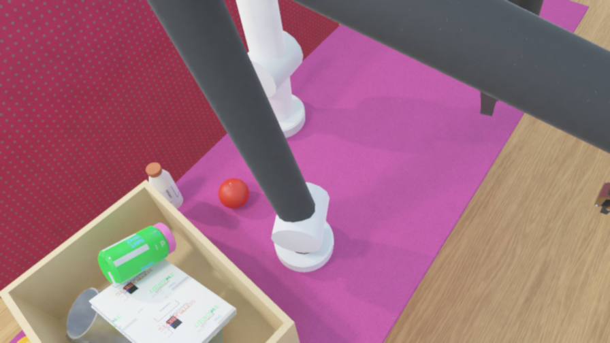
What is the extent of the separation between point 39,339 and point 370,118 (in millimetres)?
833

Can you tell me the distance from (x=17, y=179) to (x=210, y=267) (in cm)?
56.1

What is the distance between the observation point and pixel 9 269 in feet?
3.87

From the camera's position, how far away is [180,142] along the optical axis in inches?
59.42

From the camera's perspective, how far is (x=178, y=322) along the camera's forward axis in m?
0.71

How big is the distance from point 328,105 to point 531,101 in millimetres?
815

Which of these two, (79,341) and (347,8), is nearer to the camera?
(347,8)

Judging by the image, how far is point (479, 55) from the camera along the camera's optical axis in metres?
0.34

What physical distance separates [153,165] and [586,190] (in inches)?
69.61

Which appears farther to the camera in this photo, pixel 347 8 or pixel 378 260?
pixel 378 260

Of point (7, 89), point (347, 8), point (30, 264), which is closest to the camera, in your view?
point (347, 8)

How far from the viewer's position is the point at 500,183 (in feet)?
6.16

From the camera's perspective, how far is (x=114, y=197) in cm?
137.3

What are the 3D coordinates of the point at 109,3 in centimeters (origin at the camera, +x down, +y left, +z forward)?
(-40.2, 46.9, 104.4)

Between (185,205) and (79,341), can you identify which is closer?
(79,341)

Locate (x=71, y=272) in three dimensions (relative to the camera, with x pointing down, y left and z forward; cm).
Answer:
(18.9, 43.7, 81.6)

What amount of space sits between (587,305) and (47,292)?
1701 millimetres

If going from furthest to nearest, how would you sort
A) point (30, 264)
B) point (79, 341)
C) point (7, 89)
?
1. point (30, 264)
2. point (7, 89)
3. point (79, 341)

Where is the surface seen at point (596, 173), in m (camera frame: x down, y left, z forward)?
(0.010, -1.257, 1.877)

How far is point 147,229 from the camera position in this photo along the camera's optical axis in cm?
78.5

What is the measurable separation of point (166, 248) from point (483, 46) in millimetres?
634

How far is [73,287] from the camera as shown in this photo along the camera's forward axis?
844mm

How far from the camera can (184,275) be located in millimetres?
785
